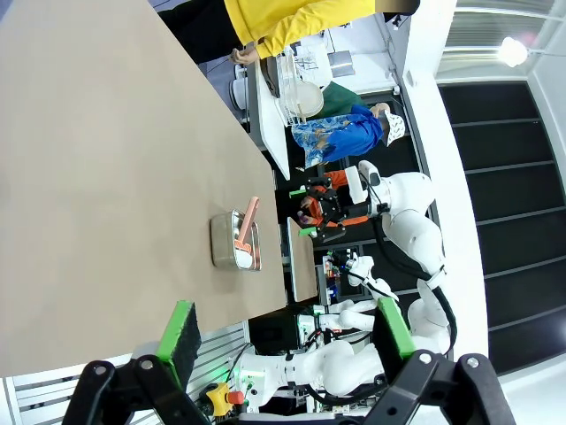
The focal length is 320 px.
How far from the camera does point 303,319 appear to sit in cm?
211.4

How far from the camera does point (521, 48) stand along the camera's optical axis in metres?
2.299

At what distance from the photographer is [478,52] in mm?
4195

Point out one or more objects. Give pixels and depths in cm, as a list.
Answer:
- pan (222,238): 63.6 cm

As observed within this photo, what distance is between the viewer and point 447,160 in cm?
456.2

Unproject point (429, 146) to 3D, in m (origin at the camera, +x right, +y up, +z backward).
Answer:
(2.342, 1.127, -4.679)

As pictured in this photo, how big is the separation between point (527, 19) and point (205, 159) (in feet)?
17.367

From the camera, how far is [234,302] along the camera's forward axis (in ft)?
2.379

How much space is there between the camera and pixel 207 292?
23.47 inches

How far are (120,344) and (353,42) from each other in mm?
5785

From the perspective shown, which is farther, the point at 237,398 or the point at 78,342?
the point at 237,398

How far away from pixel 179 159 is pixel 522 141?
18.881 feet

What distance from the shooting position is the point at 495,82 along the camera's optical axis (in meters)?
4.555

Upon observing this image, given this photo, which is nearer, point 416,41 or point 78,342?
point 78,342

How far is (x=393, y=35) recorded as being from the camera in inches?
171.45

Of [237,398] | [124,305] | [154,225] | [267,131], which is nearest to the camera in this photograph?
[124,305]

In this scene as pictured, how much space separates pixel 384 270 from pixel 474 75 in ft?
12.493

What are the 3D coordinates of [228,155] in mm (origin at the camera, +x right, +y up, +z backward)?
(-144, 165, -840)
